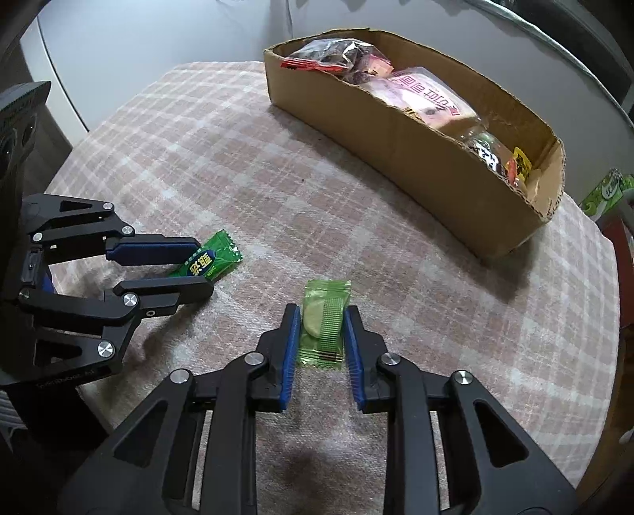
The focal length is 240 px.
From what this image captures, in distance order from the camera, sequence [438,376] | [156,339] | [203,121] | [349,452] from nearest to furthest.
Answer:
[438,376] < [349,452] < [156,339] < [203,121]

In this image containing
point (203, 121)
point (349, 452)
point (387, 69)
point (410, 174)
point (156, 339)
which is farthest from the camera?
point (203, 121)

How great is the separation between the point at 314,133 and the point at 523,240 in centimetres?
17.7

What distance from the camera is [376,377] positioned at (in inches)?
2.86

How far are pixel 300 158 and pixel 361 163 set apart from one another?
47mm

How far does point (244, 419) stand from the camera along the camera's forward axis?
0.169 feet

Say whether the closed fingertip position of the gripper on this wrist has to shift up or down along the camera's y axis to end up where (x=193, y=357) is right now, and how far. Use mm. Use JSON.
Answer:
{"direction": "down", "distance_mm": 23}

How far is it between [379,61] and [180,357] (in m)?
0.26

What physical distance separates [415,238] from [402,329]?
5.9cm

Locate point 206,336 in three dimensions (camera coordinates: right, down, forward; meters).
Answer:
(-0.062, 0.048, 0.119)

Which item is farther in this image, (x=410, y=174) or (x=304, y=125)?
(x=304, y=125)

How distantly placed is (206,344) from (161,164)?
16.7 cm

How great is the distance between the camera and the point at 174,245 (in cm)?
12.4

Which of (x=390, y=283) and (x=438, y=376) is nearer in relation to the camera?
(x=438, y=376)

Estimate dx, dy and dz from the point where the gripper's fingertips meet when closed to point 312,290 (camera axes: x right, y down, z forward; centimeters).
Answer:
(-0.4, -1.5, 0.0)

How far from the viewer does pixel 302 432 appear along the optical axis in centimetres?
9.8

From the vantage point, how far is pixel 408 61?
211 mm

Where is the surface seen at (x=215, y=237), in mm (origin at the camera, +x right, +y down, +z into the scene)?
(-62, -8, 140)

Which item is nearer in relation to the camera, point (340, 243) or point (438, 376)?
point (438, 376)

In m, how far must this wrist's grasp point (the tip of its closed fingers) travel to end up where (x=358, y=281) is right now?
0.03

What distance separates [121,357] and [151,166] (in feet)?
0.60

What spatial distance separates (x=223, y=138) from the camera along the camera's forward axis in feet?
0.63

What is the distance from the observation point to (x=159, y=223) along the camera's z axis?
0.15 m

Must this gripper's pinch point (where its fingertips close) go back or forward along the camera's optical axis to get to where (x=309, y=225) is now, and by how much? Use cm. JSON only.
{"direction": "forward", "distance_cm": 2.3}

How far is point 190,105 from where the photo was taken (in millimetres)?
227

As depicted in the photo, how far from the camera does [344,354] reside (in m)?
0.12

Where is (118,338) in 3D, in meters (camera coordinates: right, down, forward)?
(-0.084, 0.037, 0.072)
